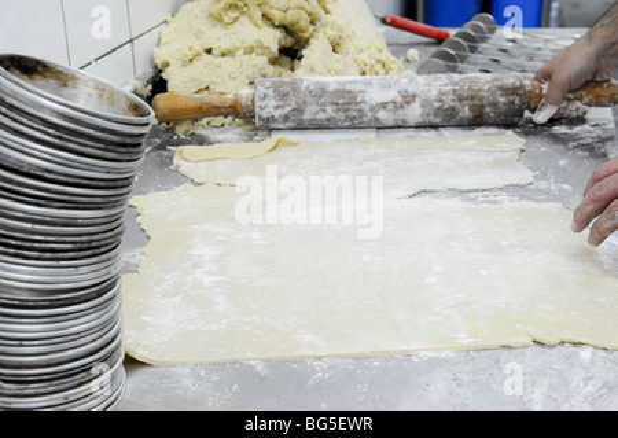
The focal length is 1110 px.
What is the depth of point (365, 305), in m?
1.147
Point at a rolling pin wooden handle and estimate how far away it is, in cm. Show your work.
Location: (202, 106)
Endpoints: (154, 107), (252, 106)
Size in the image = √((252 - 154)² + (107 - 106)²) = 98 px
Physical size ≈ 13.8 cm
Distance = focal length · physical size / size in the image = 1110 · 13.8 / 98 = 156.3 cm
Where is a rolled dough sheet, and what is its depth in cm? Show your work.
Location: (372, 159)
Endpoints: (175, 159), (532, 173)
Size in the image = √((532 - 175)² + (173 - 159)²) = 357 px
Physical size ≈ 47.5 cm
Distance = focal length · physical size / size in the image = 1110 · 47.5 / 357 = 147.7 cm
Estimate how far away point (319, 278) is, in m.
1.191
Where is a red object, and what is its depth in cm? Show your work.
Location: (416, 28)
Endpoints: (382, 18), (449, 37)
Size in the image = √((449 - 382)² + (37 - 18)²) = 70 px
Physical size ≈ 13.1 cm
Distance = focal length · physical size / size in the image = 1110 · 13.1 / 70 = 207.7 cm
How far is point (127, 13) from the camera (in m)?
1.588
